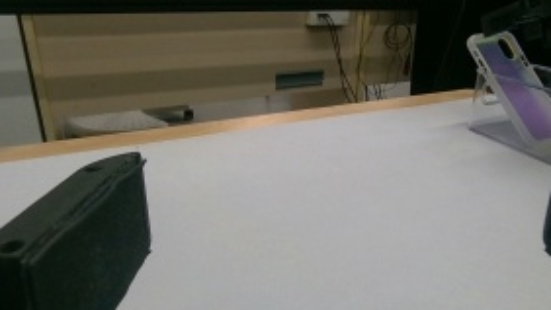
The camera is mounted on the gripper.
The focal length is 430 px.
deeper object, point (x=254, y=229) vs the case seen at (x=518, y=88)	case seen at (x=518, y=88)
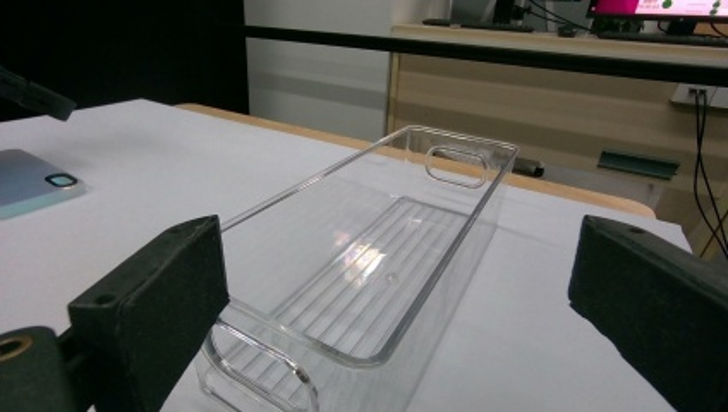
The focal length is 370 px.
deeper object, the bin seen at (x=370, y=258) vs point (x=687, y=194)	point (x=687, y=194)
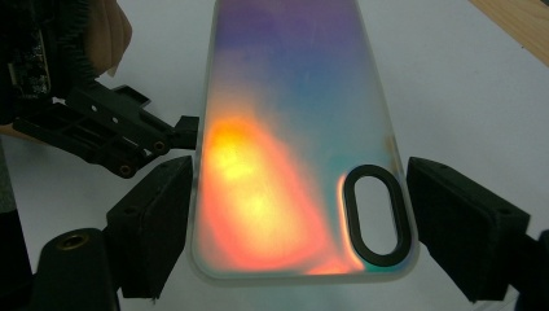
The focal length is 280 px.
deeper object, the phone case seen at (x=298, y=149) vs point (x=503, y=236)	phone case seen at (x=298, y=149)
